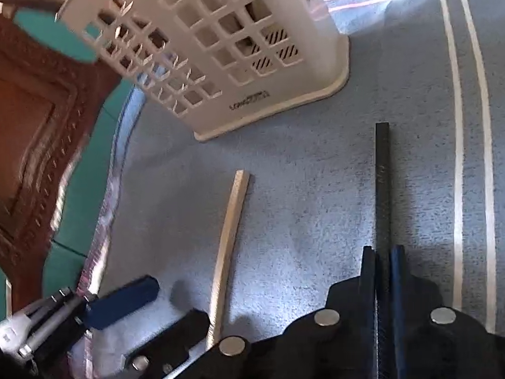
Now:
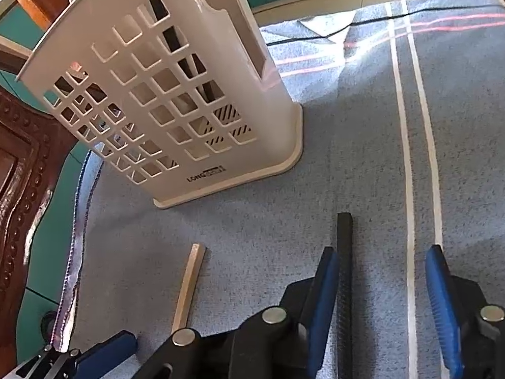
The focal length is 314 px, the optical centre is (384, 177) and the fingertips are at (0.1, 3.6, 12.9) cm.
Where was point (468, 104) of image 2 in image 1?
out of view
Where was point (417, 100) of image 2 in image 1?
[465, 25]
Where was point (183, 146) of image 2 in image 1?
[227, 70]
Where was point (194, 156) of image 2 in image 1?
[238, 80]
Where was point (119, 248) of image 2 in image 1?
[157, 184]
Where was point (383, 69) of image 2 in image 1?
out of view
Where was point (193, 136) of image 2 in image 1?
[238, 59]
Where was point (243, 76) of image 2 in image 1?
out of view
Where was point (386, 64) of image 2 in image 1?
out of view
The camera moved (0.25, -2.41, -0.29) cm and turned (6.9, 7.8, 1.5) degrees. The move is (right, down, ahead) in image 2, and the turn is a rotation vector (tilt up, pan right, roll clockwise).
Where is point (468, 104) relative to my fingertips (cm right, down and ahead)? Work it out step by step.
Match in image 1: out of view, so can't triangulate
Estimated depth ≈ 17.8 cm
Right of the camera ≈ 5.0 cm
Down from the camera ≈ -4.4 cm
From the fingertips = (right, down, depth) - fingertips = (5.0, -4.4, 17.8) - (0.1, 3.6, 12.9) = (4.9, -8.0, 4.9) cm
Between the fingers? no
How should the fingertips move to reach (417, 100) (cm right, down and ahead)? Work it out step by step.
Match in image 1: (465, 25)
Lens distortion: too large to triangulate
Estimated depth ≈ 18.9 cm
Right of the camera ≈ 2.0 cm
Down from the camera ≈ -4.8 cm
From the fingertips = (right, down, depth) - fingertips = (2.0, -4.8, 18.9) - (0.1, 3.6, 12.9) = (1.9, -8.4, 6.0) cm
Between the fingers? no
